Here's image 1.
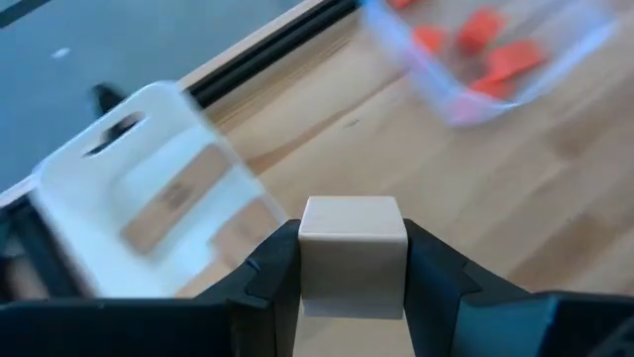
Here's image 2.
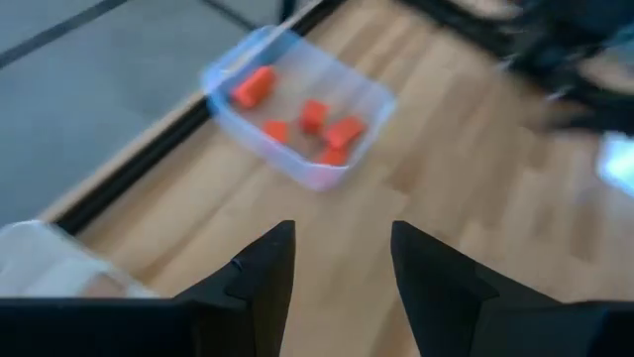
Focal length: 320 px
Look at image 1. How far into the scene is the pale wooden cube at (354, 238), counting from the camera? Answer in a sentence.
From where the picture was taken, the pale wooden cube at (354, 238) is about 3.5 inches away.

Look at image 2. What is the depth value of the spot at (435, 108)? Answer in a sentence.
The estimated depth of the spot at (435, 108) from the camera is 20.2 inches.

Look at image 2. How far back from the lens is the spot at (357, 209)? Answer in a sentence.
Relative to the camera, the spot at (357, 209) sits at a depth of 16.0 inches.

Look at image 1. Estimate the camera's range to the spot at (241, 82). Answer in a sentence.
The z-distance from the camera to the spot at (241, 82) is 13.7 inches.

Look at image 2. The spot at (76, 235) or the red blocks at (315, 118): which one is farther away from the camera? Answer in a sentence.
Of the spot at (76, 235) and the red blocks at (315, 118), the one farther from the camera is the red blocks at (315, 118).

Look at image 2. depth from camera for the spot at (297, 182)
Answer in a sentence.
The estimated depth of the spot at (297, 182) from the camera is 16.1 inches.

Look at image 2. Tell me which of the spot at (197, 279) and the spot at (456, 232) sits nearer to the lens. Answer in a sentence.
Of the two, the spot at (197, 279) and the spot at (456, 232), the one nearest the camera is the spot at (197, 279).

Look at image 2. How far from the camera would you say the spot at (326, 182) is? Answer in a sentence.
From the look of it, the spot at (326, 182) is 15.4 inches from the camera.

